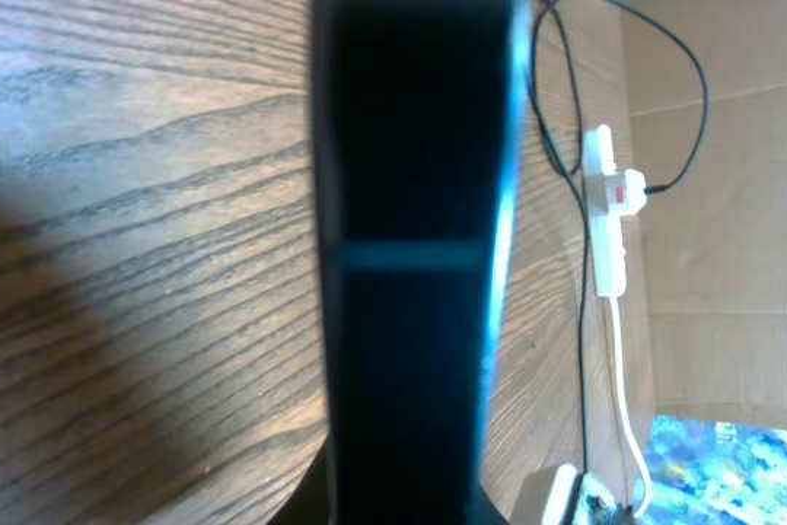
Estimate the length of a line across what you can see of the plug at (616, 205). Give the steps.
Physical size ≈ 19.5 cm
Edge pixels: (609, 129), (625, 286)
Size in pixels = sqrt((625 - 609)^2 + (286 - 129)^2) = 158 px
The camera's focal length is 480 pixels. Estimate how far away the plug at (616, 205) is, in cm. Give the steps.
Depth = focal length * physical size / size in pixels = 480 * 19.5 / 158 = 59.2 cm
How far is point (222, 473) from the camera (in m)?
0.15
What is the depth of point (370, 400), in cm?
5.1
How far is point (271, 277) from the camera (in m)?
0.18
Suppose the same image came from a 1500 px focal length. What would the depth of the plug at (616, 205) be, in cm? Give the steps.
Depth = focal length * physical size / size in pixels = 1500 * 19.5 / 158 = 185.1 cm
